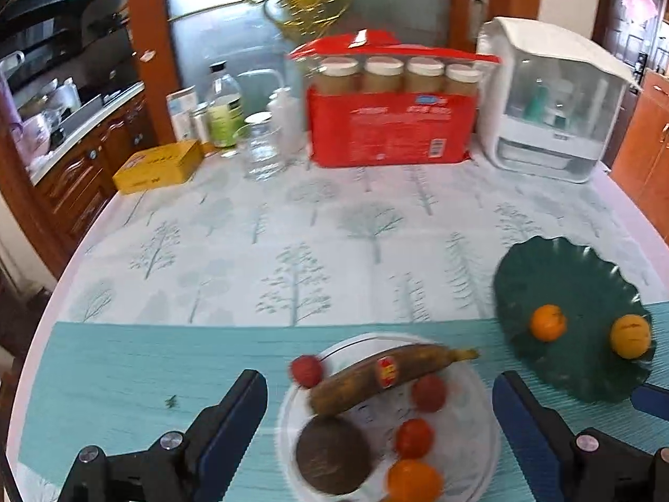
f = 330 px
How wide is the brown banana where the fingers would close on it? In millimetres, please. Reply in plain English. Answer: In reality, the brown banana is 32 millimetres wide.
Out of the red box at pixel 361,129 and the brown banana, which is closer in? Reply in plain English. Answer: In the comparison between the red box at pixel 361,129 and the brown banana, the closer to the camera is the brown banana.
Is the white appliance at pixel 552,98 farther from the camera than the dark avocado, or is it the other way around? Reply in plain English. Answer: Between the white appliance at pixel 552,98 and the dark avocado, the one lying at greater depth is the white appliance.
